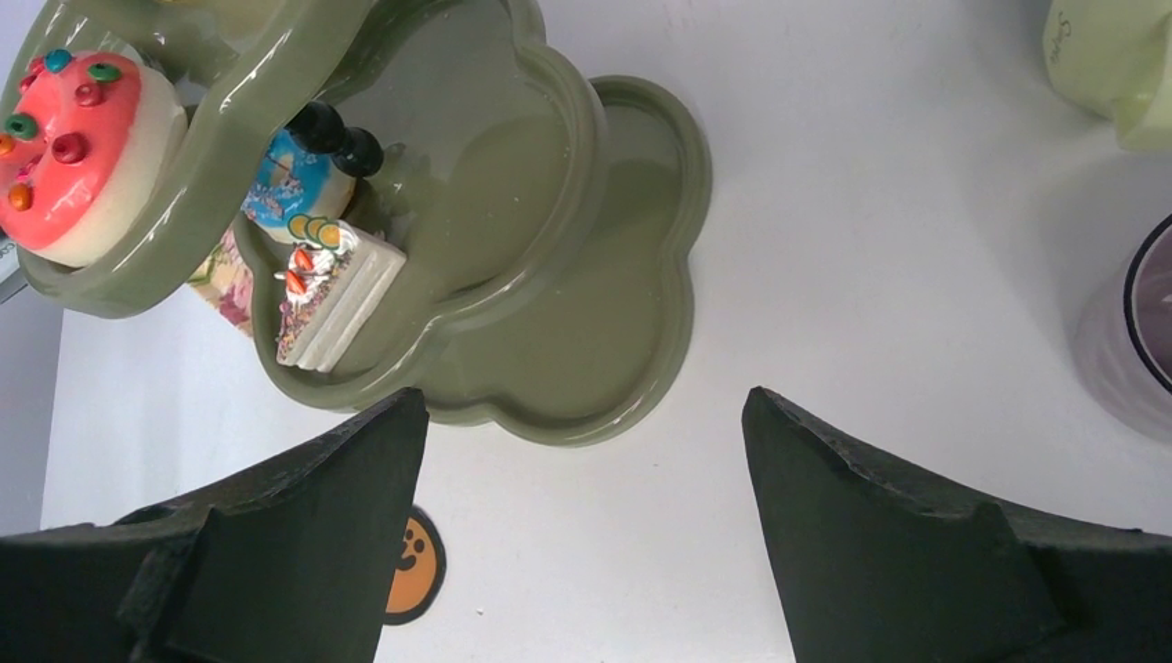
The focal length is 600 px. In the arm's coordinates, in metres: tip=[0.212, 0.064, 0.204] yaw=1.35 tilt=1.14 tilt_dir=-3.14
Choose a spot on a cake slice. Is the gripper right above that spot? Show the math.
Cake slice: at (343, 270)
Going straight down, the gripper lands at: (751, 427)
Error right in the picture ~ -0.147 m
Error up in the picture ~ 0.067 m
Picture right, in the arm's axes = (cos(yaw), sin(yaw)) = (cos(1.35), sin(1.35)) = (0.219, 0.976)
Picture up, in the arm's axes = (-sin(yaw), cos(yaw)) = (-0.976, 0.219)
Move = error right * picture right + error up * picture up = -0.147 * (0.219, 0.976) + 0.067 * (-0.976, 0.219) = (-0.098, -0.129) m
Target = tip + move = (0.212, 0.064) + (-0.098, -0.129) = (0.114, -0.065) m
Length of the move = sqrt((-0.098)**2 + (-0.129)**2) = 0.162 m
Lined up (within 0.02 m)? 0.162 >= 0.02, so no
